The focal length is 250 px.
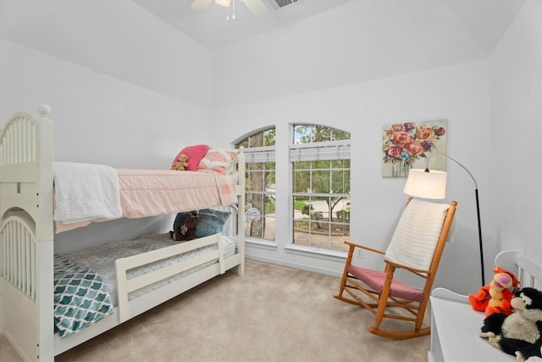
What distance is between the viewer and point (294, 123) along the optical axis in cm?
336

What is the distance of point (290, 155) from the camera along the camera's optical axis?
135 inches

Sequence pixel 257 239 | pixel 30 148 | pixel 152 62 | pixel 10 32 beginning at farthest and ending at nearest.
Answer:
pixel 257 239, pixel 152 62, pixel 10 32, pixel 30 148

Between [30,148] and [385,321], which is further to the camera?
[385,321]

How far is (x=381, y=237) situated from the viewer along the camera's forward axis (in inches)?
109

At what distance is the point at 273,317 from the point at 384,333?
2.82 ft

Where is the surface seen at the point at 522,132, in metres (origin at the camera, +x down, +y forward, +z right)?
(-0.32, 1.66, 1.69)

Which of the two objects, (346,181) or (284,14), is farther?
(346,181)

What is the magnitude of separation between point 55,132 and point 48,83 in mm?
445

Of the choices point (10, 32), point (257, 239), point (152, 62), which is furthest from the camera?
point (257, 239)

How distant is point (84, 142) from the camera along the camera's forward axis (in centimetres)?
252

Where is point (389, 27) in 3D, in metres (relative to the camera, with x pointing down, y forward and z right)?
(-1.45, 2.35, 1.13)

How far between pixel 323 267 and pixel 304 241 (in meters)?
0.47

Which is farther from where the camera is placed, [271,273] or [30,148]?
[271,273]

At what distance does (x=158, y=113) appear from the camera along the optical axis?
10.6ft

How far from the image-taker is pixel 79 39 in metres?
2.29

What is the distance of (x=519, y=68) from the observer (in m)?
1.71

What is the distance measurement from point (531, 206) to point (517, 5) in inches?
52.2

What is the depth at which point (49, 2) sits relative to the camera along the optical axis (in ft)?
6.56

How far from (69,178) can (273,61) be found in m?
2.46

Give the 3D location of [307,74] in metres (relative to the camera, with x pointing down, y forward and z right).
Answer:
(-1.29, 2.99, 0.44)

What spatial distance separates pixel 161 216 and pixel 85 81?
1.72 m

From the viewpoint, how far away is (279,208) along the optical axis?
3.42 meters
